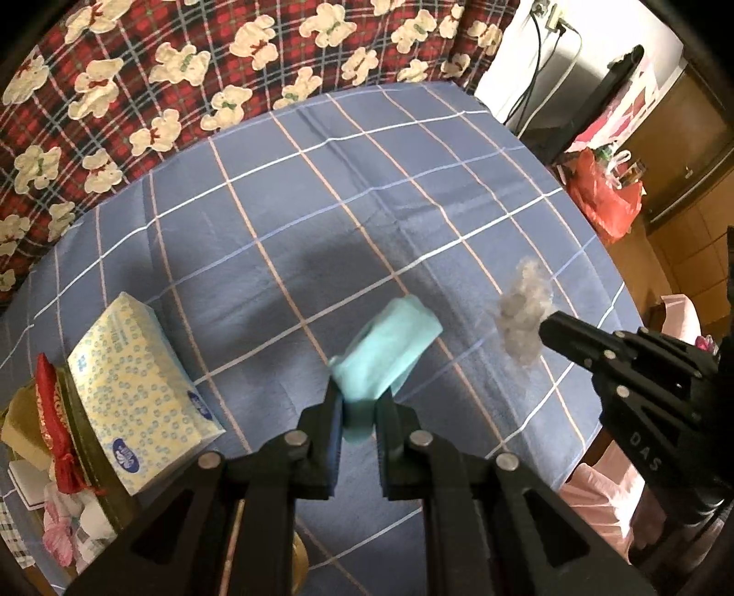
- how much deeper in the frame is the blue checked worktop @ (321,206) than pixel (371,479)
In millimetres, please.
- 66 millimetres
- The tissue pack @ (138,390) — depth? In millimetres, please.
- 139 millimetres
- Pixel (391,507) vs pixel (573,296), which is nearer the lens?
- Pixel (391,507)
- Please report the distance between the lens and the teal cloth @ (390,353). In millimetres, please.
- 109 millimetres
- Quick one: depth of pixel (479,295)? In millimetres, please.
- 250 millimetres
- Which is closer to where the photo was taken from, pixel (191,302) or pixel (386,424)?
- Pixel (386,424)
